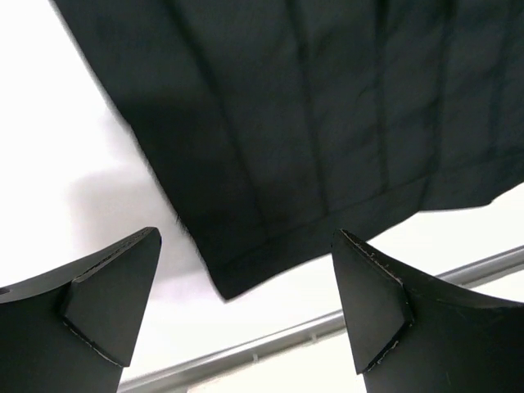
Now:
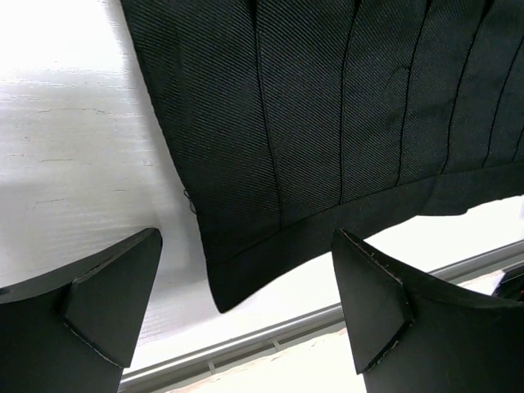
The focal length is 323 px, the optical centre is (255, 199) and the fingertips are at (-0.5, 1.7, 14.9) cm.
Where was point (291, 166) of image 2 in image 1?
[270, 186]
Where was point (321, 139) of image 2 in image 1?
[296, 161]
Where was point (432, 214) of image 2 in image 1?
[438, 209]
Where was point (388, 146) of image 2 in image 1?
[370, 157]
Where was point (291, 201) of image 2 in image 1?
[274, 215]
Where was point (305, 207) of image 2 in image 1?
[290, 220]
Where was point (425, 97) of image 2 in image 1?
[401, 107]
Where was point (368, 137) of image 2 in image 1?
[345, 152]
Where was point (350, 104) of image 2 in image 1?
[320, 128]
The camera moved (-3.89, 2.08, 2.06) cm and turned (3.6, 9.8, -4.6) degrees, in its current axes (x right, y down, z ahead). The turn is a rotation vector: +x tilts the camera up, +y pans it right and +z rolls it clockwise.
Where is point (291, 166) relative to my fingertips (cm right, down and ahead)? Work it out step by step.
In image 1: (270, 186)
Lens distortion: small
Without the rotation = (270, 186) rotated by (-3.6, -9.8, 4.6) degrees = (215, 205)
Disparity in x = 215 - 291 = -76 px
Pixels from centre = 215 - 255 = -40 px
Depth = (focal length * move right - pixels from centre * move ahead) / disparity = (323 * (-3.89) - (-40) * 2.06) / (-76) = (-1256.47 - (-82.4)) / (-76) = -1174.07 / (-76) = 15.4 cm
Right of the camera = (x - centre x) * depth / focal length = (291 - 255) * 15.4 / 323 = 1.7 cm
Down from the camera = (y - centre y) * depth / focal length = (166 - 199) * 15.4 / 323 = -1.6 cm
Offset = (right, down, depth) - fingertips = (1.7, -1.6, 15.4) - (-0.5, 1.7, 14.9) = (2.2, -3.3, 0.5) cm
Would closing now pinch that exact spot? no
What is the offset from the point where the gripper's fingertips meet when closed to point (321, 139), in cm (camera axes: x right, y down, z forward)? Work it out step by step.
In image 1: (296, 161)
Lens distortion: small
Without the rotation = (296, 161) rotated by (-3.6, -9.8, 4.6) degrees = (243, 183)
Disparity in x = 243 - 321 = -78 px
Pixels from centre = 243 - 255 = -12 px
Depth = (focal length * move right - pixels from centre * move ahead) / disparity = (323 * (-3.89) - (-12) * 2.06) / (-78) = (-1256.47 - (-24.72)) / (-78) = -1231.75 / (-78) = 15.8 cm
Right of the camera = (x - centre x) * depth / focal length = (321 - 255) * 15.8 / 323 = 3.2 cm
Down from the camera = (y - centre y) * depth / focal length = (139 - 199) * 15.8 / 323 = -2.9 cm
Offset = (right, down, depth) - fingertips = (3.2, -2.9, 15.8) - (-0.5, 1.7, 14.9) = (3.7, -4.6, 0.9) cm
Would closing now pinch that exact spot? no
